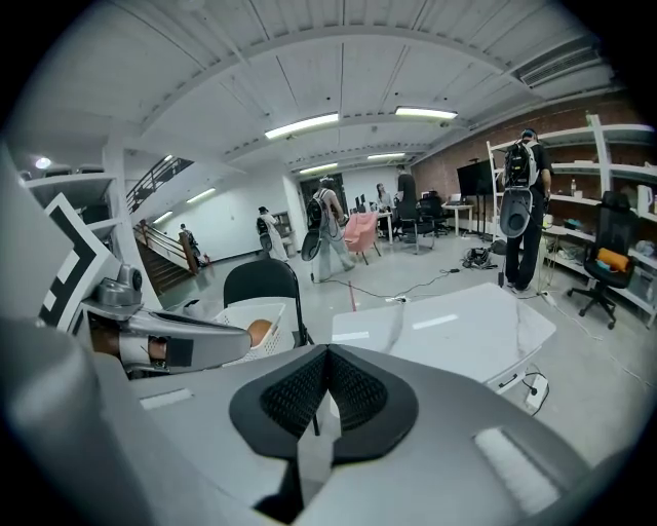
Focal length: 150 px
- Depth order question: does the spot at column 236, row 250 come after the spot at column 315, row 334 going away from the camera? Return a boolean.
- True
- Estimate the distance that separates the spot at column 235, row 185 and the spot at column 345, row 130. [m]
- Estimated: 3.44 metres.
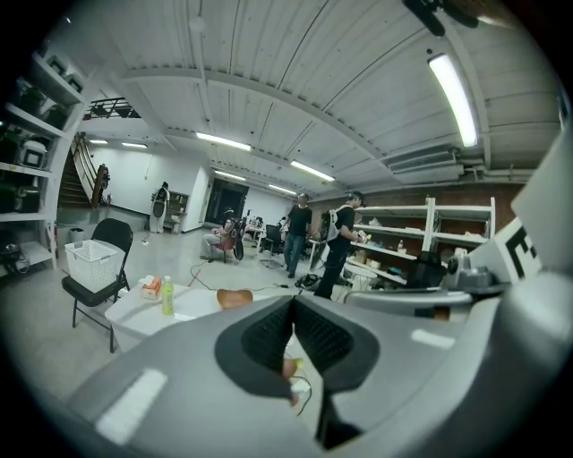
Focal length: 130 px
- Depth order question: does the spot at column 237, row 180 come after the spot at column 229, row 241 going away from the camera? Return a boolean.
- True
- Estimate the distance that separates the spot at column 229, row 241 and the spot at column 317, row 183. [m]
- Estimated: 3.82 metres.
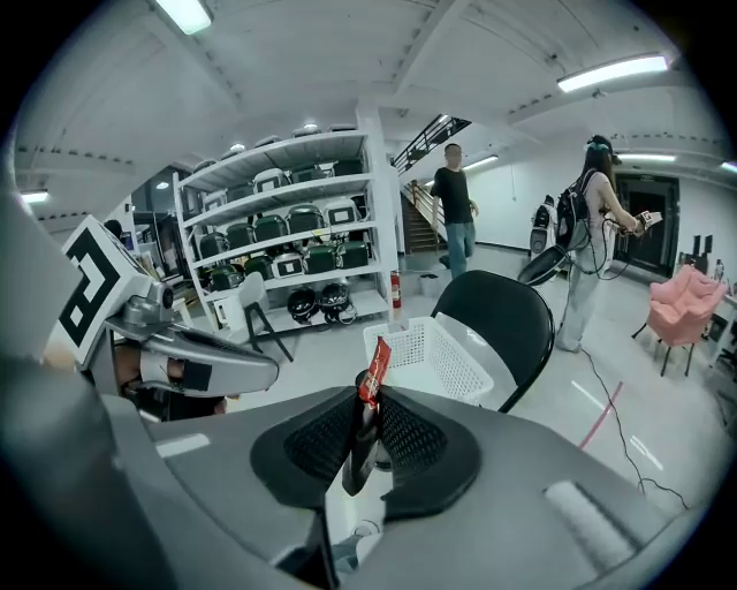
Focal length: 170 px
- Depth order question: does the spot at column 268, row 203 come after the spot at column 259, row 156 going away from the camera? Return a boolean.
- True
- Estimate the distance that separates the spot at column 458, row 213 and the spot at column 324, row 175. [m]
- Estimated: 1.49 metres.
